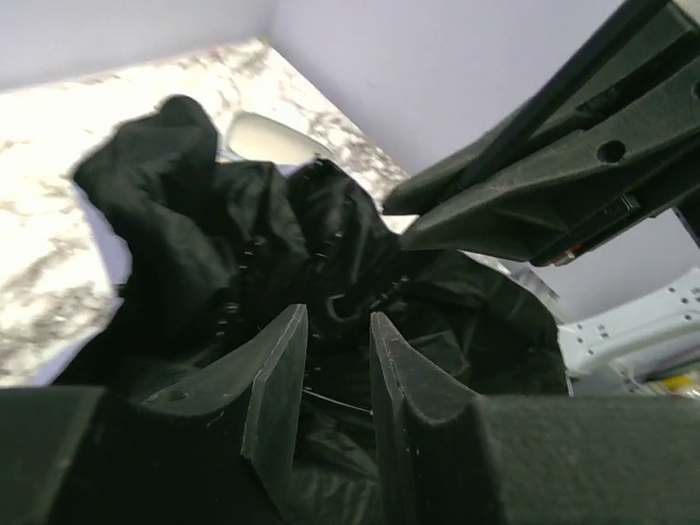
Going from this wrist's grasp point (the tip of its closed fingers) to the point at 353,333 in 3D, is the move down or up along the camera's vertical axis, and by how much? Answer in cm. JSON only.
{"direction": "down", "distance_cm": 2.8}

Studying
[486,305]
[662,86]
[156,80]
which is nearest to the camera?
[662,86]

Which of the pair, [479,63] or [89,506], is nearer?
[89,506]

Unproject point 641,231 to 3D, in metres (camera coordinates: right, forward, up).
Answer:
(0.502, 0.738, 0.063)

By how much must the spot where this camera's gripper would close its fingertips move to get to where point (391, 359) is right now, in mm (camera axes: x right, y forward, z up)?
(15, -53, -2)

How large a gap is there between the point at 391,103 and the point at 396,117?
0.030 m

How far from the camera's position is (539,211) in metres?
0.181

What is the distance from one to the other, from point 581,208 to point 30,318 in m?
0.517

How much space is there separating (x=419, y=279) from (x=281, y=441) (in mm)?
233

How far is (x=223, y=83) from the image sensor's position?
2.541ft

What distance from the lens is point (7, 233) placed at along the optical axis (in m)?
0.480

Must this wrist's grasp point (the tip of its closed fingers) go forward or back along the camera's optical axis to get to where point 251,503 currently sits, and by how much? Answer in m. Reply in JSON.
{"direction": "back", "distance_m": 0.076}

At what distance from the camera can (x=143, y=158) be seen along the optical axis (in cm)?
25.2

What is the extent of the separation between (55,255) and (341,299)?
0.385 meters

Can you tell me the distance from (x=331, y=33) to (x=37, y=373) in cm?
76.2

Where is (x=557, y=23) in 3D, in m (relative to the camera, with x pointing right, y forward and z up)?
(0.313, 0.648, 0.374)

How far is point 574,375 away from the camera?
0.552 m

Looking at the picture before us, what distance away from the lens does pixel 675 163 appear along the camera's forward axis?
168 mm

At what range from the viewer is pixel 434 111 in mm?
819

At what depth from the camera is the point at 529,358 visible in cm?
31.7

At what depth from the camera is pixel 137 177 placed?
0.238m

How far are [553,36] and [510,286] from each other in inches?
21.44

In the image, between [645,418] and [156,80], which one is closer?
[645,418]

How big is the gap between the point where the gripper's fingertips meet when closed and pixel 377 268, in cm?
16.9

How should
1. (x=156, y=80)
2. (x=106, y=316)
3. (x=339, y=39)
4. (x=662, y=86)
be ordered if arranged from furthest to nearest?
(x=339, y=39) → (x=156, y=80) → (x=106, y=316) → (x=662, y=86)

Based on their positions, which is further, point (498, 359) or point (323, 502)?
point (498, 359)

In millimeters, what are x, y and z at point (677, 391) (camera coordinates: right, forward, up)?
(656, 855, -249)
